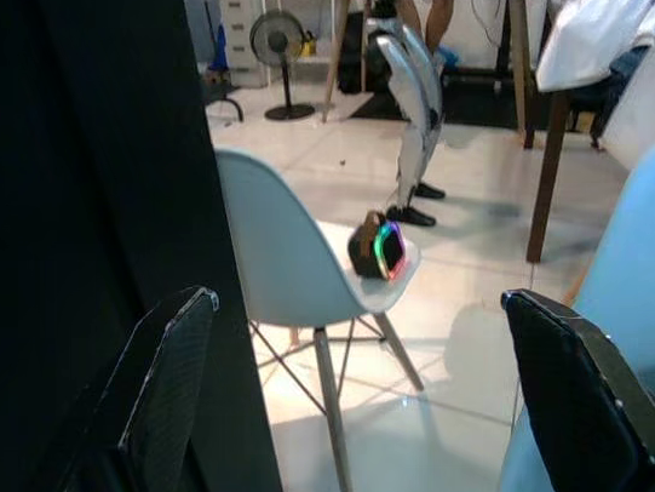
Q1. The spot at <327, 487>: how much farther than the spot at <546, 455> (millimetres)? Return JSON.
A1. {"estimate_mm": 866}

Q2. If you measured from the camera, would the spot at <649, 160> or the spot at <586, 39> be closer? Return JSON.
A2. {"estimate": "spot at <649, 160>"}

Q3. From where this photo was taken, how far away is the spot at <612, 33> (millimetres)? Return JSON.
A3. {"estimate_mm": 1107}

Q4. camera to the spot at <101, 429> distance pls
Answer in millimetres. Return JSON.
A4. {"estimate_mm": 68}

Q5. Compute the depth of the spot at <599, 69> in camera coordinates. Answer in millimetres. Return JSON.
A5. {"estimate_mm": 1123}

